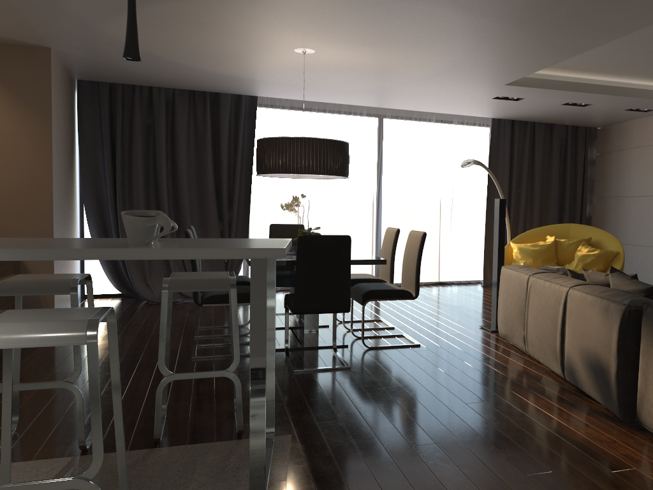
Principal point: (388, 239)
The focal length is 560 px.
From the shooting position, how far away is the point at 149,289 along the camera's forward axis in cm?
659

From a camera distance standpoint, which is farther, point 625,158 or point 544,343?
point 625,158

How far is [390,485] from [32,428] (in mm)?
1898

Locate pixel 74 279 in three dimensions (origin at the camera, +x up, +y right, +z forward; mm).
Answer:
(-185, -1465, 2618)

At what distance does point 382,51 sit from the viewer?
4.81 metres

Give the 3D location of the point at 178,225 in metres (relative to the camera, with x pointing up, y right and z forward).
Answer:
(0.17, -2.57, 6.90)

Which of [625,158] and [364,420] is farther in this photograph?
[625,158]

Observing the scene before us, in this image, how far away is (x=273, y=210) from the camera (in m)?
7.54

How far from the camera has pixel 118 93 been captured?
651cm

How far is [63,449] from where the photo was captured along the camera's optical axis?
103 inches

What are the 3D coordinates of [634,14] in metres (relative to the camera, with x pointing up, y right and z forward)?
(1.52, 1.66, 3.79)

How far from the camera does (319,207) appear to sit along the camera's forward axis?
25.5 ft

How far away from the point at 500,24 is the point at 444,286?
192 inches

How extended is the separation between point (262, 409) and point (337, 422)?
37.7 inches

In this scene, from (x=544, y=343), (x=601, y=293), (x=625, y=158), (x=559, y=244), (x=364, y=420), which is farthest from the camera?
(x=625, y=158)

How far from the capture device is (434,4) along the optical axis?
3.68 m

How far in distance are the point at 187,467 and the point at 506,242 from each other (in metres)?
6.82

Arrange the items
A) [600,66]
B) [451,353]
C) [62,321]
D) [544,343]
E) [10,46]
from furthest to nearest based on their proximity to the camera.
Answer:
[600,66], [10,46], [451,353], [544,343], [62,321]

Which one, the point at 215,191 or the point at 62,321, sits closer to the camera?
the point at 62,321

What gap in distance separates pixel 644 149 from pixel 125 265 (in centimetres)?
701

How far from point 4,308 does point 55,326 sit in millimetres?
3607

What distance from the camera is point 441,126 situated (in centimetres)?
854

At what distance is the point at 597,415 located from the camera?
3218 mm
